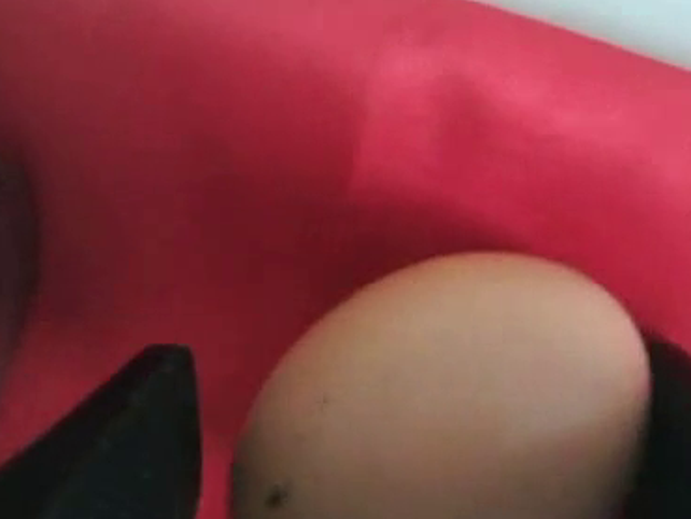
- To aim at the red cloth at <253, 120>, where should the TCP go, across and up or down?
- 2.1 cm left; 3.3 cm up.
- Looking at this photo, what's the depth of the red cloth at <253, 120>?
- 12.6 cm.
